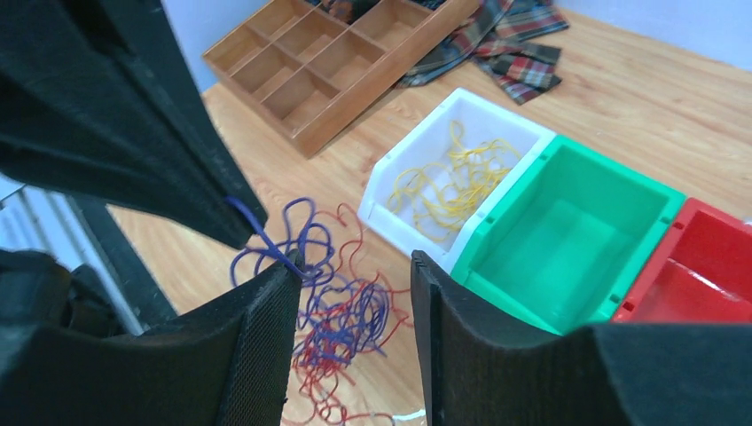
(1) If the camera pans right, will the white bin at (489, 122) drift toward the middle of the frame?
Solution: Yes
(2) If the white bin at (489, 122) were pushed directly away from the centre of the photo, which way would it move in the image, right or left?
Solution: Right
